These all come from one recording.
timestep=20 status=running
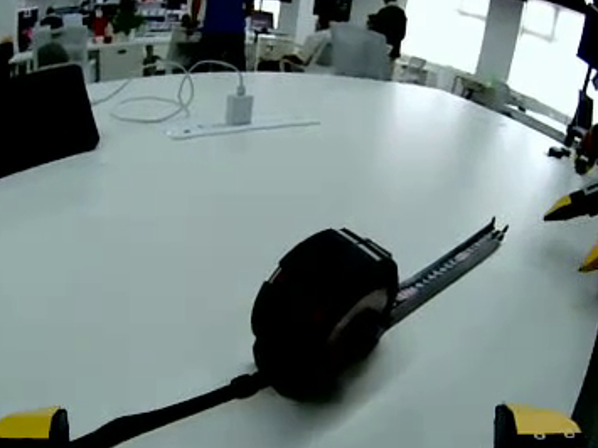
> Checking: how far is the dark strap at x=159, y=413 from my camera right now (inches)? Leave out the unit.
6.4
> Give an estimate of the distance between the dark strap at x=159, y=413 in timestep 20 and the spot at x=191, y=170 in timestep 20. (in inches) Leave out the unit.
12.4
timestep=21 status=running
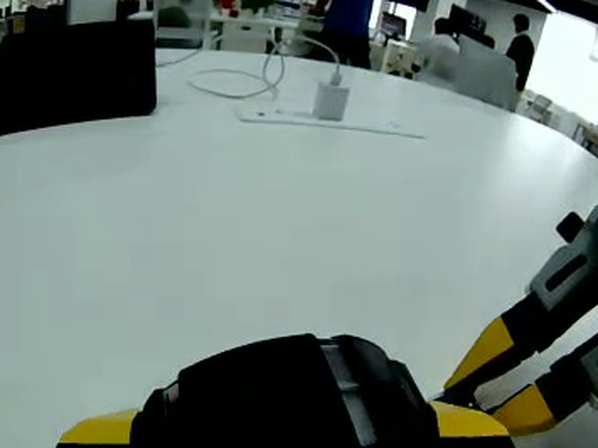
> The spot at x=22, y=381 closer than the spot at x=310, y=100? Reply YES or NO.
YES
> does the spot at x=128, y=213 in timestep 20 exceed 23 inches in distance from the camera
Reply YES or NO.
NO
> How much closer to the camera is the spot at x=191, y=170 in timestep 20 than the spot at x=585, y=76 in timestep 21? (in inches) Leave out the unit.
133.0
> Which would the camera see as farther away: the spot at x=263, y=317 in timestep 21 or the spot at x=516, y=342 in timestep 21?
spot at x=263, y=317 in timestep 21
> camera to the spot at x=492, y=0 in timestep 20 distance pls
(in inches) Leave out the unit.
165.1
